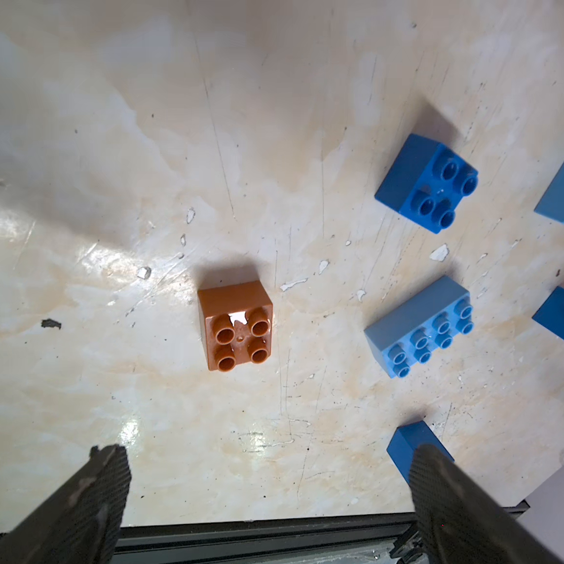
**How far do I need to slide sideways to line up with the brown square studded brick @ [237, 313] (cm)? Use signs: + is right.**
-1.2

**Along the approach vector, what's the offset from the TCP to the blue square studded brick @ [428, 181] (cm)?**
8.3

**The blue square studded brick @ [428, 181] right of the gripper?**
Yes

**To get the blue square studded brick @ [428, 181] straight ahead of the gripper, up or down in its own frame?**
up

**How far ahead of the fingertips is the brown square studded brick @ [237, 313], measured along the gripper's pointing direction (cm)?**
5.9

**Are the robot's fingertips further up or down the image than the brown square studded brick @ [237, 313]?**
Down

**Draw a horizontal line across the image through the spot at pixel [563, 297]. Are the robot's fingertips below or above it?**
Below

